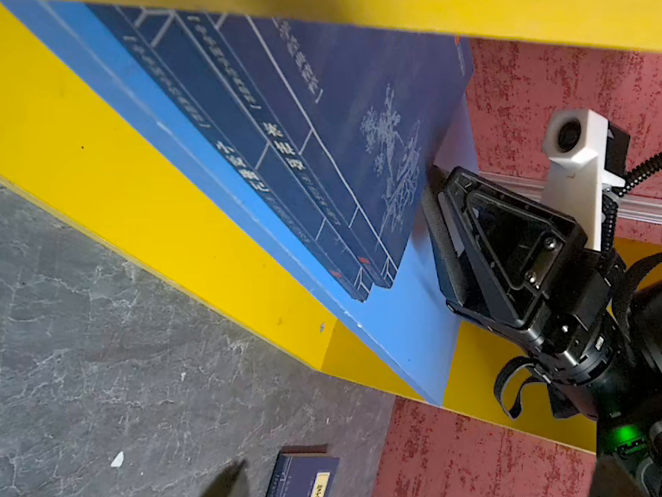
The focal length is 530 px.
Check the photo: how much farther is the spot at pixel (233, 62) than the spot at pixel (468, 25), in metres?
Answer:
That's about 0.064 m.
which of the spot at pixel (265, 188) and the spot at pixel (10, 129) does the camera see from farther away
Answer:
I think the spot at pixel (10, 129).
The spot at pixel (341, 400) and the spot at pixel (332, 210): which of them is farther from the lens?
Answer:
It's the spot at pixel (341, 400).
